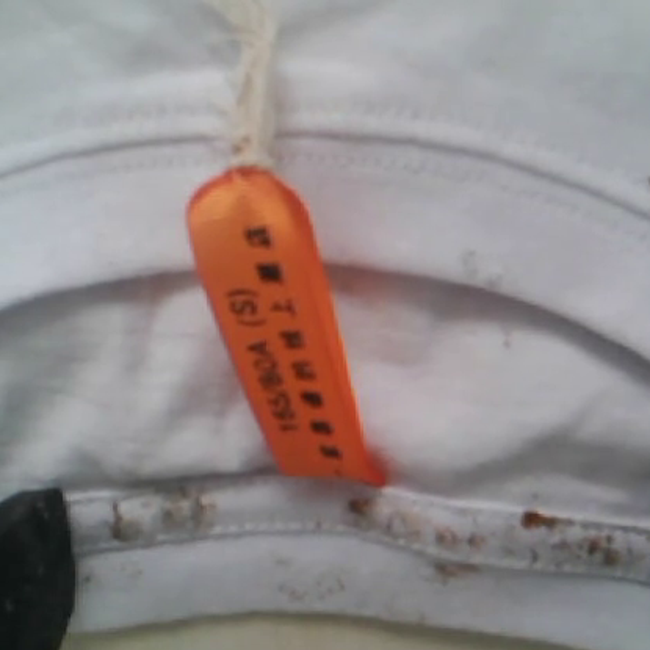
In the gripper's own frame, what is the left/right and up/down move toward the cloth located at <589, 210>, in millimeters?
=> 29 mm to the right, then 51 mm up
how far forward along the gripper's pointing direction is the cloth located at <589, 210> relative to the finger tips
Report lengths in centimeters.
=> 0.6 cm
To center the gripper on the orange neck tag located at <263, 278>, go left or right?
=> left
